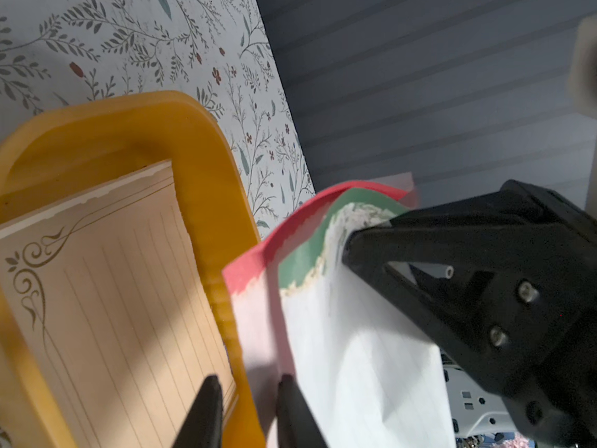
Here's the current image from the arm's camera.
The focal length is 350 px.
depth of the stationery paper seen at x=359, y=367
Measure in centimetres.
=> The stationery paper seen at x=359, y=367 appears at a camera distance of 15.6 cm.
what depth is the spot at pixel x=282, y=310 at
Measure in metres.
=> Seen from the camera, the spot at pixel x=282, y=310 lies at a depth of 0.104 m.
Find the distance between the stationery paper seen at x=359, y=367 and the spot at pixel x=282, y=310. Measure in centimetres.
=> The stationery paper seen at x=359, y=367 and the spot at pixel x=282, y=310 sit about 6.8 cm from each other.
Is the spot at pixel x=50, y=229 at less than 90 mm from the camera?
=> no
